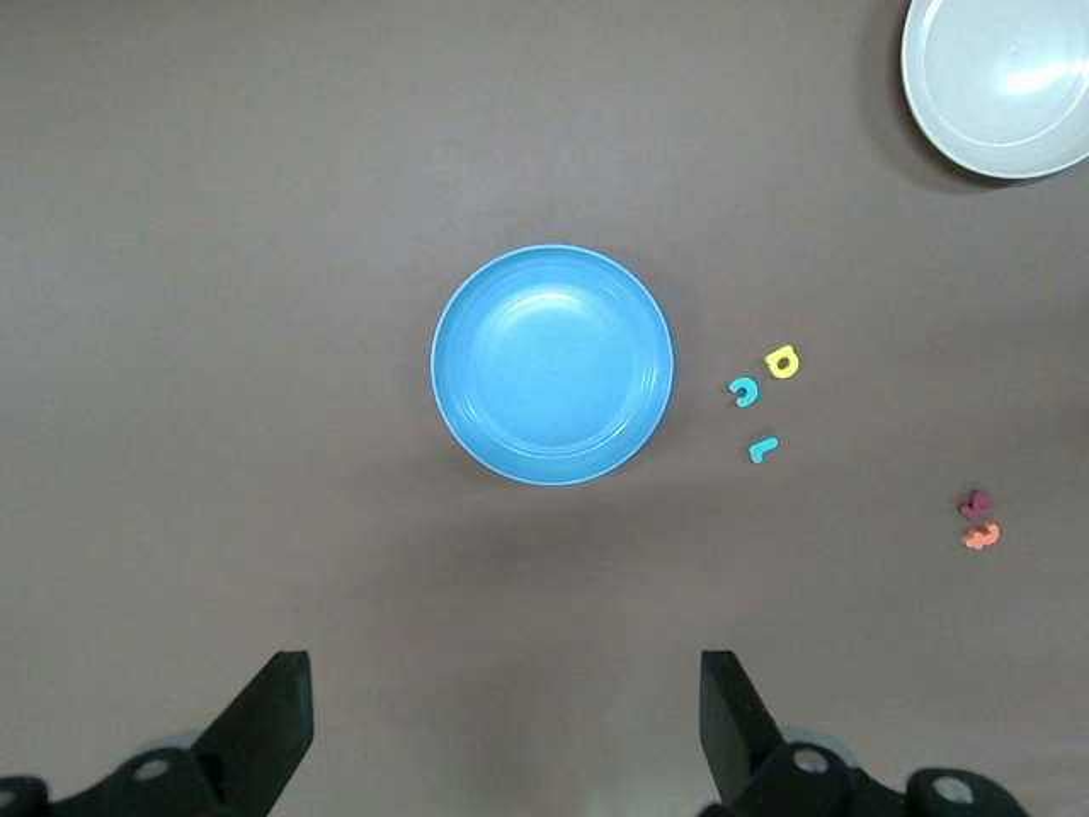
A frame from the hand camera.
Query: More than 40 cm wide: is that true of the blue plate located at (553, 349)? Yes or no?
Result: No
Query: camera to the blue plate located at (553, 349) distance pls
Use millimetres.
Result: 556
